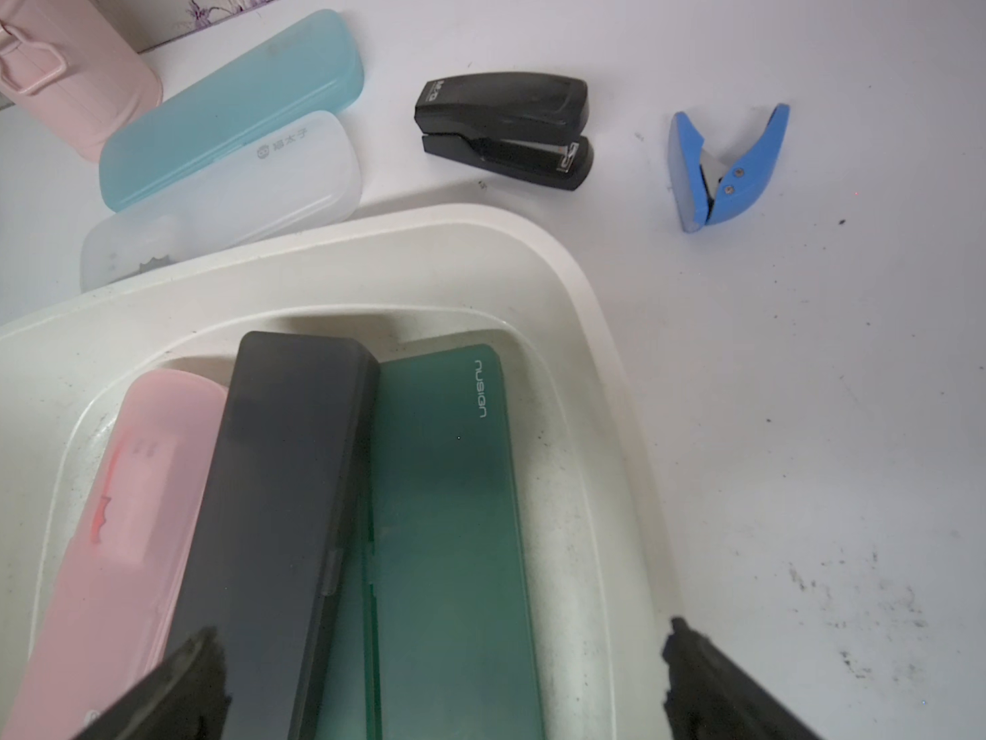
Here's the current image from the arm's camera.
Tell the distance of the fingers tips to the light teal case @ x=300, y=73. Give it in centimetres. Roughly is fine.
The gap from the gripper tips to the light teal case @ x=300, y=73 is around 37 cm.
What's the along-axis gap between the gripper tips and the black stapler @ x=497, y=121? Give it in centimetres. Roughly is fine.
The gripper's remaining advance to be level with the black stapler @ x=497, y=121 is 22 cm.
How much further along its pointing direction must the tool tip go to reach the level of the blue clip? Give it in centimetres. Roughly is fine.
The forward distance from the fingertips along the tool axis to the blue clip is 18 cm.
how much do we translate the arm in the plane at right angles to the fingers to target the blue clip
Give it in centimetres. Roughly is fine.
To aim the arm at the blue clip, jog it 14 cm to the right and 7 cm up.
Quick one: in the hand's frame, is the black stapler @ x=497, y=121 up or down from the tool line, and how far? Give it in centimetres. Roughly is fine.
On the wrist cam picture, the black stapler @ x=497, y=121 is away from where the fingers aim, vertically, by 10 cm up.
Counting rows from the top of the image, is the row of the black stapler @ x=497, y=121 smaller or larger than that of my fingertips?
The row number is smaller for the black stapler @ x=497, y=121.
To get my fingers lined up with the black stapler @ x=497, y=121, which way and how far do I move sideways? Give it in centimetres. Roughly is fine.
The left-right offset of the black stapler @ x=497, y=121 with respect to the end effector is 3 cm to the right.
